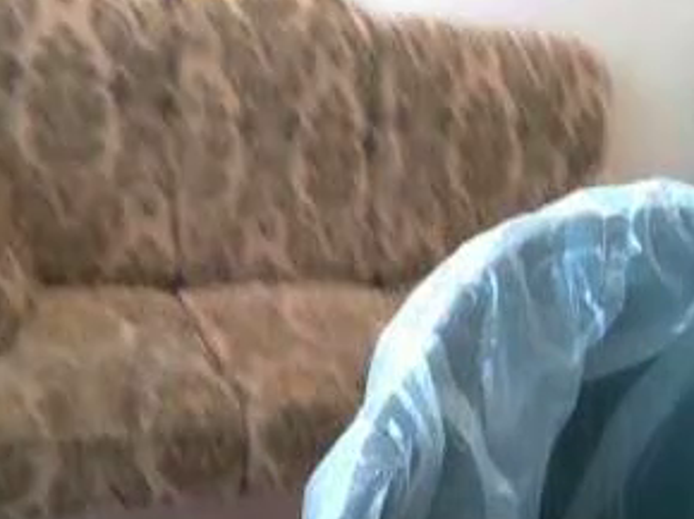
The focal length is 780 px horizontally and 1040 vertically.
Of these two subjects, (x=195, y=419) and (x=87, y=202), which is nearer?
(x=195, y=419)

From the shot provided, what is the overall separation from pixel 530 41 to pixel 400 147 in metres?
0.476

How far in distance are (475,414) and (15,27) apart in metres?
1.677

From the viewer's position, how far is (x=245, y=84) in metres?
1.940

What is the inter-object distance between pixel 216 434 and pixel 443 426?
1.135m

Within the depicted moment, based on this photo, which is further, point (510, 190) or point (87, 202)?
point (510, 190)

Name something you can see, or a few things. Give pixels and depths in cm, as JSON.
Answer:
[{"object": "bag", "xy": [661, 424], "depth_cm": 30.4}]

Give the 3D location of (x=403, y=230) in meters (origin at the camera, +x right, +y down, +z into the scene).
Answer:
(0.145, -0.053, 2.111)

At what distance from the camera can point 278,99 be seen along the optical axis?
6.475 feet

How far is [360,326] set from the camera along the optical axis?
1.731 meters

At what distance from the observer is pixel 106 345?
1433 millimetres

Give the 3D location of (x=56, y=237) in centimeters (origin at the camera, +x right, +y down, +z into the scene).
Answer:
(-65.8, -3.7, 173.1)

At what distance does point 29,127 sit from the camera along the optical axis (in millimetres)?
1708

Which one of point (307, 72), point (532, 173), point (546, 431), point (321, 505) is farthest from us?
point (532, 173)

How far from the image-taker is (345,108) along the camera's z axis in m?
2.061

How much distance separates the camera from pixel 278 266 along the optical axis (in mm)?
1964

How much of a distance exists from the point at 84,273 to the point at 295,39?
680 mm

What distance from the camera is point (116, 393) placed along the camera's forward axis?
51.30 inches
